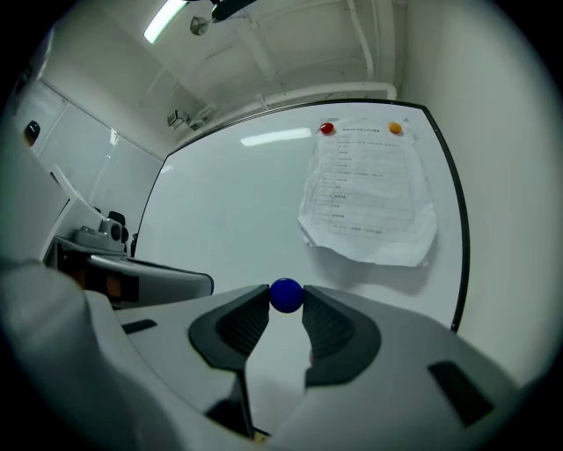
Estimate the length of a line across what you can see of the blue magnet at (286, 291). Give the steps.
Actual size ≈ 2.5 cm
Endpoints: (286, 278), (286, 313)
Size in the image = 313 - 278 = 35 px
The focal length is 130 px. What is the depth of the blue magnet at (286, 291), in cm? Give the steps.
Distance = focal length · actual size / size in the image = 130 · 2.5 / 35 = 9.3 cm
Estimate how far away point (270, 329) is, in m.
0.184
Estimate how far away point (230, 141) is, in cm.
35.3
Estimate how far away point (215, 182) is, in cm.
32.1
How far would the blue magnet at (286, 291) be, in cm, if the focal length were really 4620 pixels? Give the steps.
Distance = focal length · actual size / size in the image = 4620 · 2.5 / 35 = 330.0 cm
